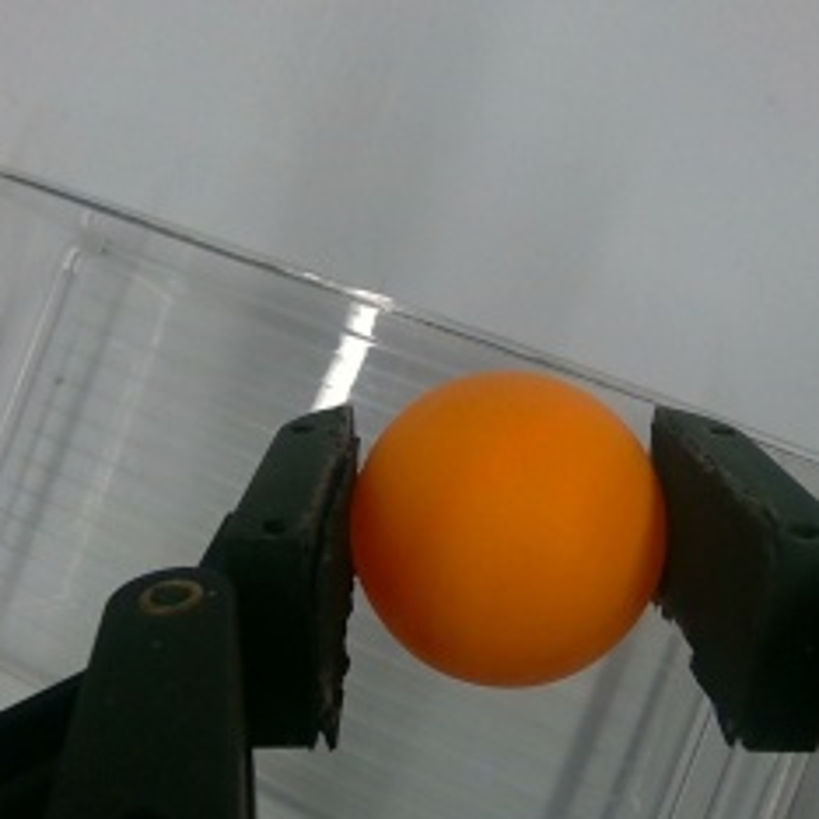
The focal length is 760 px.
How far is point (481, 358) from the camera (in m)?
0.242
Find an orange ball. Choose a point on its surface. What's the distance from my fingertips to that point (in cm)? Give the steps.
Where the fingertips would meet: at (502, 470), depth ≈ 11.4 cm
Orange ball: at (505, 526), depth ≈ 7.2 cm
Ahead = object depth - fingertip depth = 7.2 - 11.4 = -4.2 cm
Right of the fingertips ≈ -0.3 cm
Down from the fingertips ≈ 0.3 cm
Straight-line distance = √(ahead² + right² + down²) = √((-4.2)² + (-0.3)² + 0.3²) = 4.2 cm
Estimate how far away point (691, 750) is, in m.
0.221
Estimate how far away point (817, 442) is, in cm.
22.0
